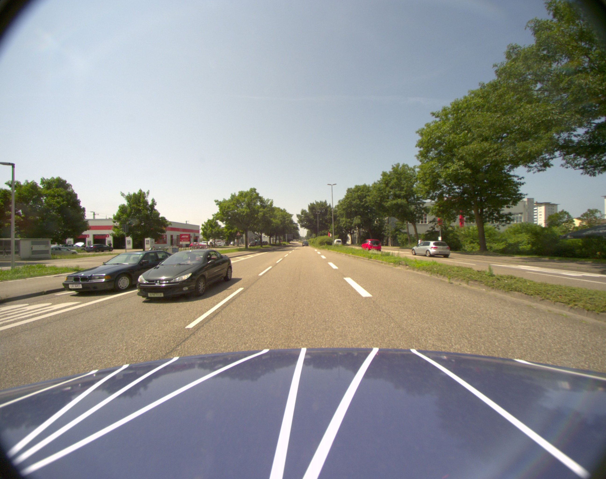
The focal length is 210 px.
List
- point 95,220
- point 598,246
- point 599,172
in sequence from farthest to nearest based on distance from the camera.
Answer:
1. point 95,220
2. point 598,246
3. point 599,172

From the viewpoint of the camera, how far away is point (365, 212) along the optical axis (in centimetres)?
5734

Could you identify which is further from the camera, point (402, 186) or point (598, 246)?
point (402, 186)

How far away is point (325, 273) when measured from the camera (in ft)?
34.8

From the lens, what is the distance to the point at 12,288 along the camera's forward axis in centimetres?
823

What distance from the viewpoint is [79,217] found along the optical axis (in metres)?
25.0

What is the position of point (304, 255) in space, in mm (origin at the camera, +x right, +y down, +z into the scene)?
(21, 1468, 23199)

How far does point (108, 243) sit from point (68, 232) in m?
30.6

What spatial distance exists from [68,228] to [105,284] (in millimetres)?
29186

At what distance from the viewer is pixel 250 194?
36.6 m

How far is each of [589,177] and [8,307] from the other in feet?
99.5

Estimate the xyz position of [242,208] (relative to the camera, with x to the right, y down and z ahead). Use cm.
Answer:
(-1172, -622, 4022)

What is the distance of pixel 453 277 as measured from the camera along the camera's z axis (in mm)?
7410

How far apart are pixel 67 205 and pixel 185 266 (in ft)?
92.3

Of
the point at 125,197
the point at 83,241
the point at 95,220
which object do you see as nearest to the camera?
the point at 125,197

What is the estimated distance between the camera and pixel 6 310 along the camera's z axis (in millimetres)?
6080

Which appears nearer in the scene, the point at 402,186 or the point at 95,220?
the point at 402,186

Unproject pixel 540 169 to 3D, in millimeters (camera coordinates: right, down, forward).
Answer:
(16686, -5120, 15052)

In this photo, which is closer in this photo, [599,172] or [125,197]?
[599,172]

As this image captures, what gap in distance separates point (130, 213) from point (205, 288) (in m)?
28.0

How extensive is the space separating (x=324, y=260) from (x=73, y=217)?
99.8ft

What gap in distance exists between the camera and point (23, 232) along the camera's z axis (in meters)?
22.6

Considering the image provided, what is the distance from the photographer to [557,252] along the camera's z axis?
20575mm
